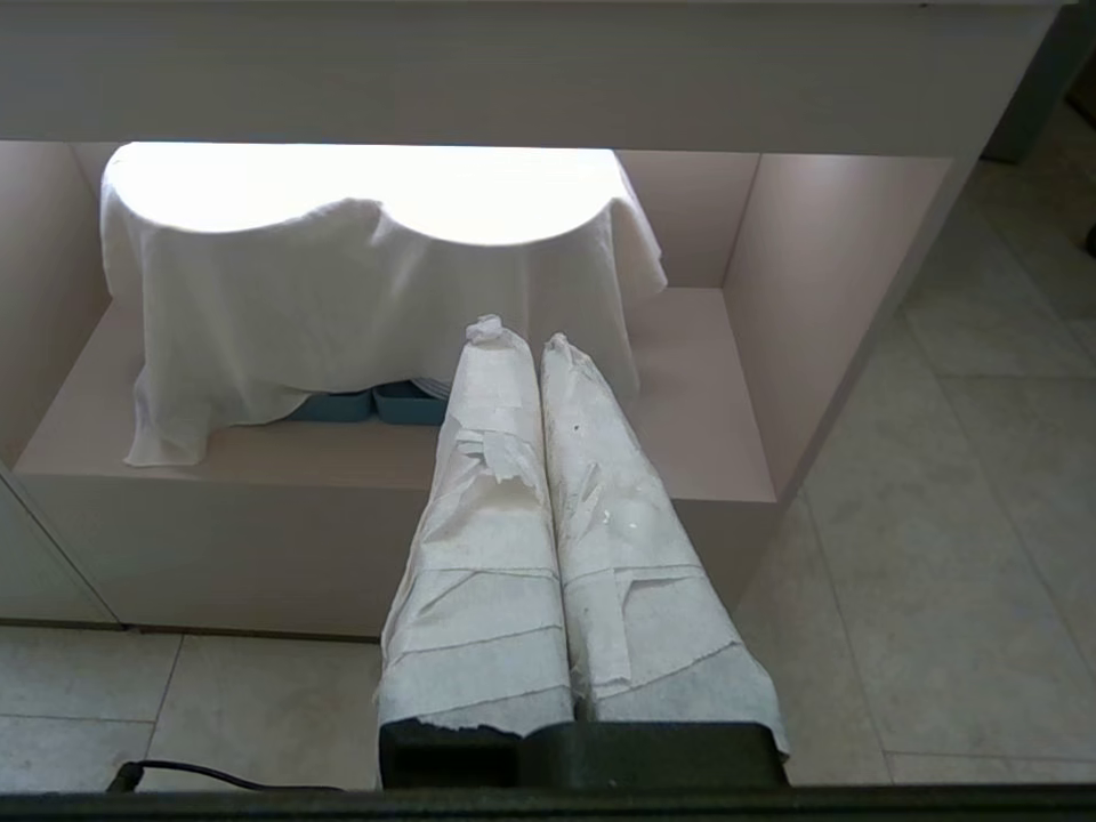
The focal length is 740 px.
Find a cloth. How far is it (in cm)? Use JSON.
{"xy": [308, 260], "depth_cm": 68.9}
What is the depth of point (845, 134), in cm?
45.6
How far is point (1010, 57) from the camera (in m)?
0.416
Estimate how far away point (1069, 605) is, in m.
1.142
